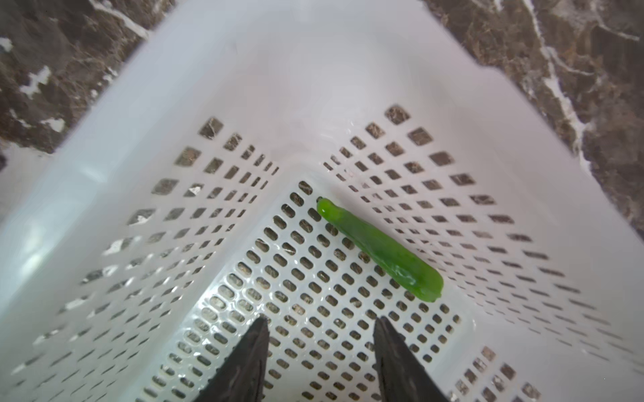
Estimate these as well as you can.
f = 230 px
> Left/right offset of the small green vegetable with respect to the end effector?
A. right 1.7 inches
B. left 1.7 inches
A. right 1.7 inches
